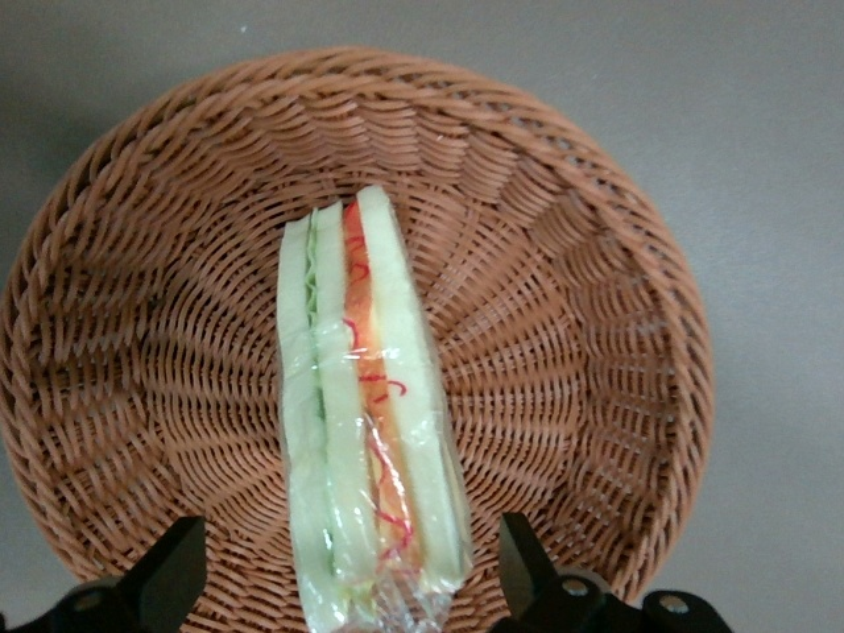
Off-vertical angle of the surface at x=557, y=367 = 78 deg
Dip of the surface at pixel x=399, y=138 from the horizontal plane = 59 deg
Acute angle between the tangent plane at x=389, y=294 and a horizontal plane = 47 deg
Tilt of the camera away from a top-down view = 14 deg
